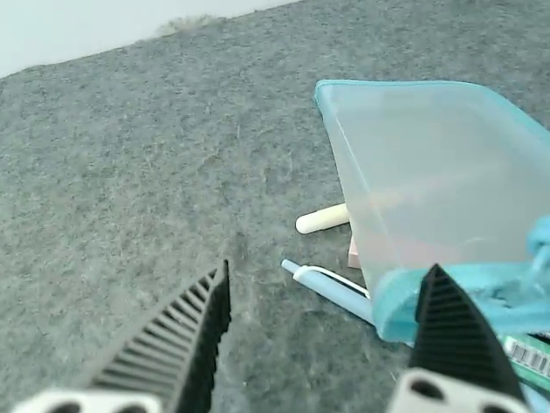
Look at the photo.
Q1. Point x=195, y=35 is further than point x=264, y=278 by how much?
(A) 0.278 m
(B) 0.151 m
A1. (B)

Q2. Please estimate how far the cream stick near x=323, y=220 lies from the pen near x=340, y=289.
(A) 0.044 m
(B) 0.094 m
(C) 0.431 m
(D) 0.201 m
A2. (A)

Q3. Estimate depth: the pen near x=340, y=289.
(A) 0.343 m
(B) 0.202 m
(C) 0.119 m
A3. (B)

